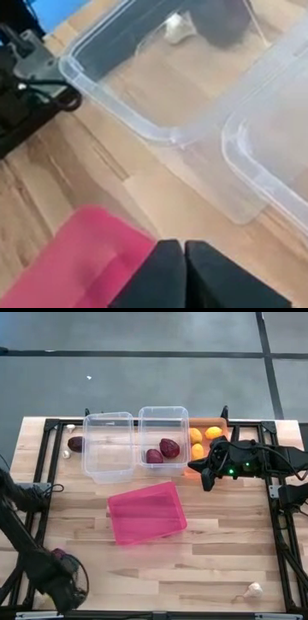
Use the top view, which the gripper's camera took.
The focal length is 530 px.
Find the distance between pixel (127, 240) and the camera.
1) 48 cm 2) 91 cm
Answer:
1
Can you tell how far pixel (109, 282) is from the camera?
1) 48 cm 2) 88 cm
Answer:
1
distance from pixel (70, 158) to pixel (109, 282)?
1) 36 cm 2) 19 cm
Answer:
2
depth of pixel (237, 167)
1) 9 cm 2) 31 cm 3) 17 cm
Answer:
2
Which has more distance from the camera: pixel (175, 231) or pixel (70, 158)?
1) pixel (70, 158) 2) pixel (175, 231)
Answer:
1
Let me know the depth of pixel (106, 114).
1) 39 cm 2) 24 cm 3) 64 cm
Answer:
3
